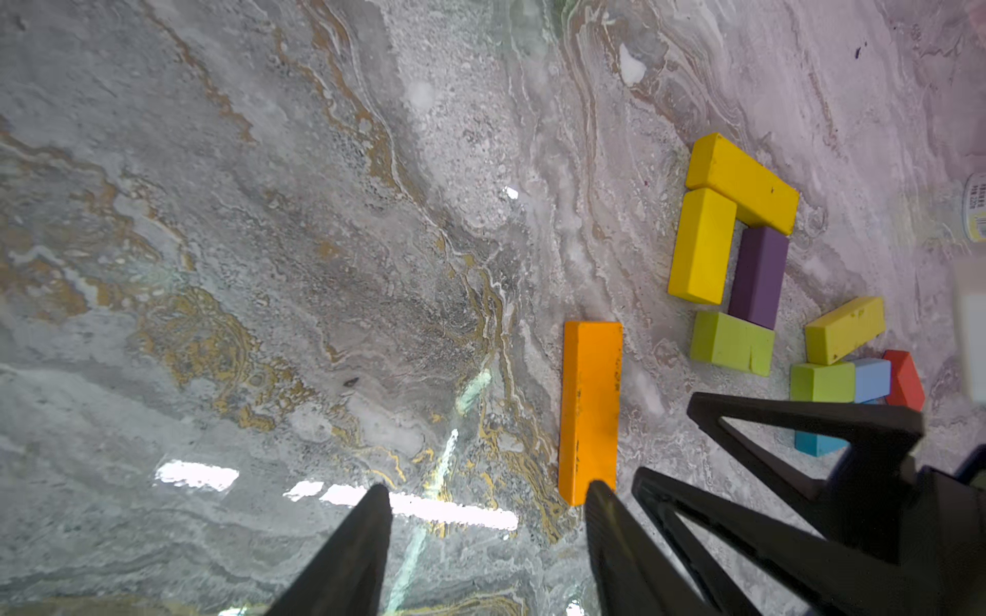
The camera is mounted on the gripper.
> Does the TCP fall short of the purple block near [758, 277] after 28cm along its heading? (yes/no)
no
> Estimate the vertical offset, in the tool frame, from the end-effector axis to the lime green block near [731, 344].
31mm down
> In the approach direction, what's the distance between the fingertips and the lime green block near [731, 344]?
~120mm
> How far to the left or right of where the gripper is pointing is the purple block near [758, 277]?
177mm right
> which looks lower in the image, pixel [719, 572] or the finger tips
pixel [719, 572]
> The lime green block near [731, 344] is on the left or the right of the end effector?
right
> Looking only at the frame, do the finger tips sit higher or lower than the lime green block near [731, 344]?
lower
